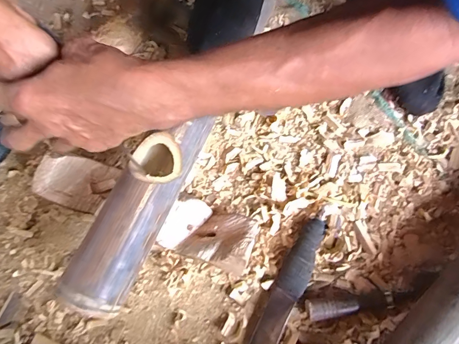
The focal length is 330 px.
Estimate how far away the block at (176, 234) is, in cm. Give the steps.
Edge pixels: (35, 169), (251, 250)
Real size ≈ 31.7 cm
Size in pixels = √((251 − 35)² + (250 − 169)²) = 231 px
Depth = focal length × real size / size in pixels = 330 × 31.7 / 231 = 45.3 cm
